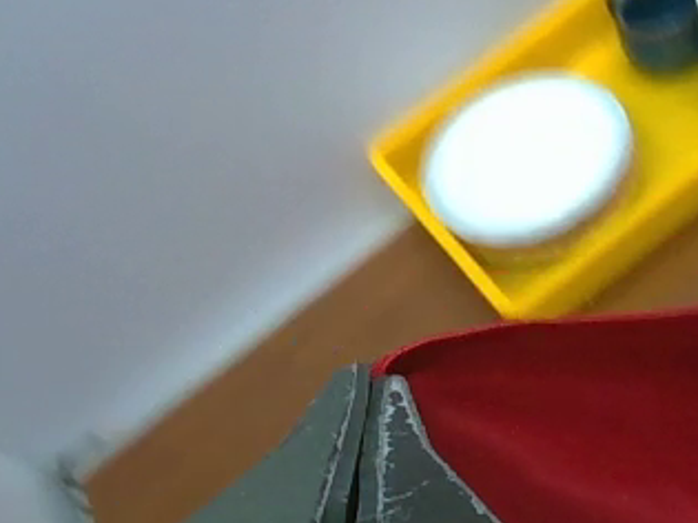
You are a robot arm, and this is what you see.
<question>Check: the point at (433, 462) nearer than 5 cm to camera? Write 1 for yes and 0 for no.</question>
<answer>0</answer>
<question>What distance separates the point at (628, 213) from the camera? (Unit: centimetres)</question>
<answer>62.4 cm</answer>
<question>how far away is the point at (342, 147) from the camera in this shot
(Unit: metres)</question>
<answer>0.800 m</answer>
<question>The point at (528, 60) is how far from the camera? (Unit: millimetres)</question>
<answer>791 mm</answer>
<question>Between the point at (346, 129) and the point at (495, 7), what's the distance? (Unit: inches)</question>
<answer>6.9 in</answer>
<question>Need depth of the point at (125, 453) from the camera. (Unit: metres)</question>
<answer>0.790 m</answer>
